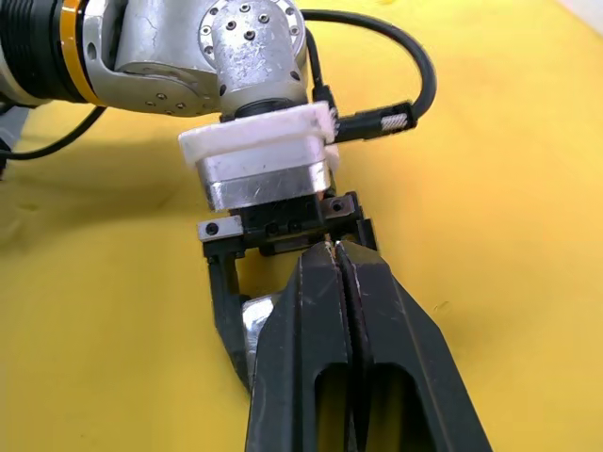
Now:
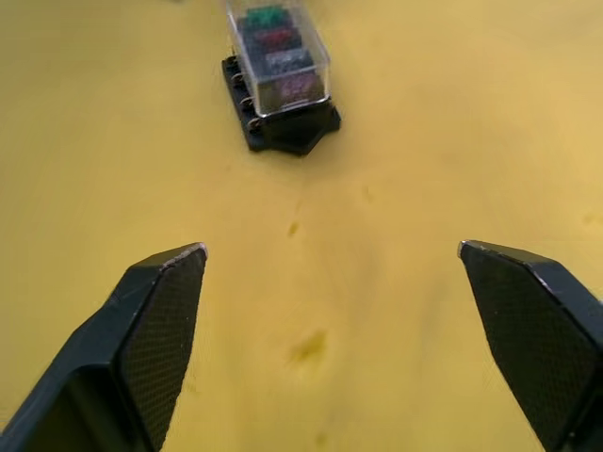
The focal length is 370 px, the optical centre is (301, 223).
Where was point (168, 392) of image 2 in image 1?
on the gripper
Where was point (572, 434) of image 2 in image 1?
on the gripper
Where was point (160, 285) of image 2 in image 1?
on the gripper
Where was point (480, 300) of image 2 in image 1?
on the gripper
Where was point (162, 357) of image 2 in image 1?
on the gripper
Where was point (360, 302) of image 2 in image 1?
out of view
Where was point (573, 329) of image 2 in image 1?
on the gripper
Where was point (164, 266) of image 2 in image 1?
on the gripper
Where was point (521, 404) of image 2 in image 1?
on the gripper
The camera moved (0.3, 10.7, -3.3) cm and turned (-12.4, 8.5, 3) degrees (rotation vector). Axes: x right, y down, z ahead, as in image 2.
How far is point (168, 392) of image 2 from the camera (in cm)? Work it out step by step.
Match in image 1: it moves with the camera, so can't triangulate
Depth by eye ~ 7.4 cm
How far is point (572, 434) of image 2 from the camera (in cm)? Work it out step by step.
Match in image 1: it moves with the camera, so can't triangulate
Depth by eye ~ 6.3 cm
